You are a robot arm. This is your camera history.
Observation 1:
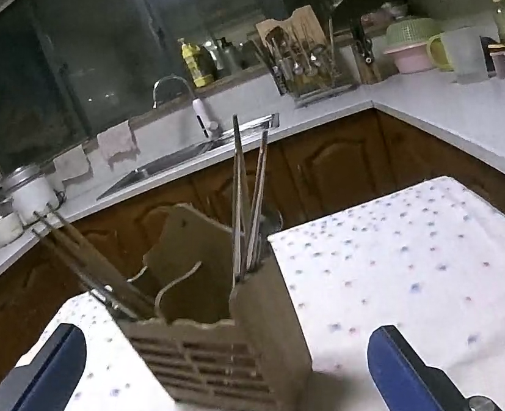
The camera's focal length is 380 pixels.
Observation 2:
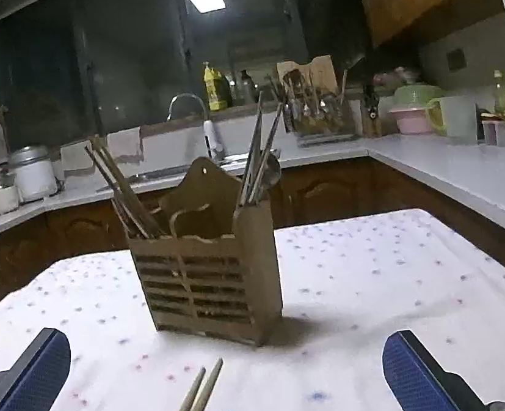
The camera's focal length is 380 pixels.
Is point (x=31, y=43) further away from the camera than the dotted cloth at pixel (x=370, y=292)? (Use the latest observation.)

yes

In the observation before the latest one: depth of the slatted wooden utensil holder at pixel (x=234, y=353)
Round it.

0.3 meters

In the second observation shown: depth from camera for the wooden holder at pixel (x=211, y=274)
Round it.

0.4 meters

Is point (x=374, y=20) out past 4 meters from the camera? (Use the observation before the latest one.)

no

